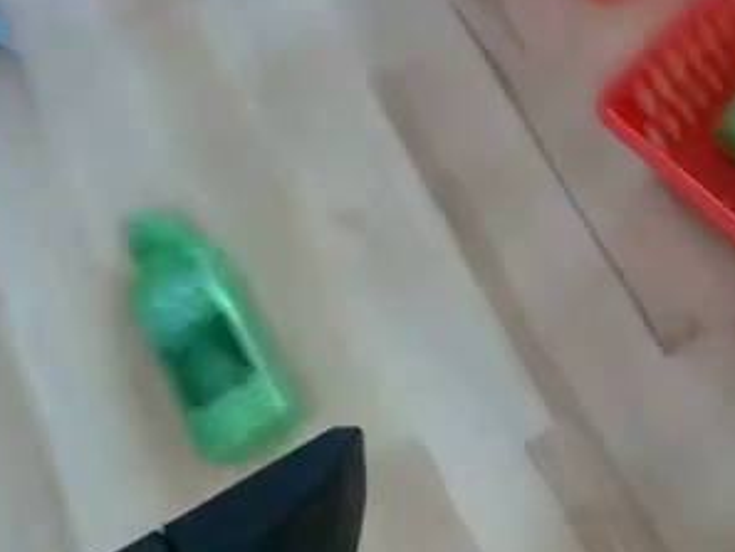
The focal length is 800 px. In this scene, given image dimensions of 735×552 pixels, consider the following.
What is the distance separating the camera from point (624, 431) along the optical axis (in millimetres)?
256

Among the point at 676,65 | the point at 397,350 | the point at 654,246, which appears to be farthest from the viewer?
the point at 397,350

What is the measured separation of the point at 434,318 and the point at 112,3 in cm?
20.9

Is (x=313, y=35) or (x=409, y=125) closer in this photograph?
(x=409, y=125)

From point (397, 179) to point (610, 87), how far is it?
0.103m

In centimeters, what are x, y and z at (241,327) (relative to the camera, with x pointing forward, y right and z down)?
(29.2, -4.2, 1.8)

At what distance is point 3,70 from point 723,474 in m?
0.346

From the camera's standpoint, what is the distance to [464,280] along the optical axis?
292 millimetres

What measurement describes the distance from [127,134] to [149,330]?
9.9 cm

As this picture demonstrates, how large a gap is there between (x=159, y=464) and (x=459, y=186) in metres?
0.152

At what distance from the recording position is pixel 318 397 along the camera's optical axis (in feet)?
0.981

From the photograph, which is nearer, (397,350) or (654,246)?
(654,246)

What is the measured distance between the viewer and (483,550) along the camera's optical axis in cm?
26.3

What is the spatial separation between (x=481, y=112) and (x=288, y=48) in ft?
0.290

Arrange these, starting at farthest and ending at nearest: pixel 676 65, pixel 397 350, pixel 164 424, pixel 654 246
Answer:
pixel 164 424 → pixel 397 350 → pixel 654 246 → pixel 676 65

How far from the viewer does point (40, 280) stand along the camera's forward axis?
0.356 meters

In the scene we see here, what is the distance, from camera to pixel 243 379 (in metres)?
0.284

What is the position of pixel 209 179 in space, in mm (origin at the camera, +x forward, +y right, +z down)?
(342, -61, -38)

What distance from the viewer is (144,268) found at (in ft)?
1.019

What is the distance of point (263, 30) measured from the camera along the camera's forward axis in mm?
353

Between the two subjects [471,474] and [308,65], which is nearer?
[471,474]

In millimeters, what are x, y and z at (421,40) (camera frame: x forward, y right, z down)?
(325, 23, -92)

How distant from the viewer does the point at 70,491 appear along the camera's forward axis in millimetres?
324
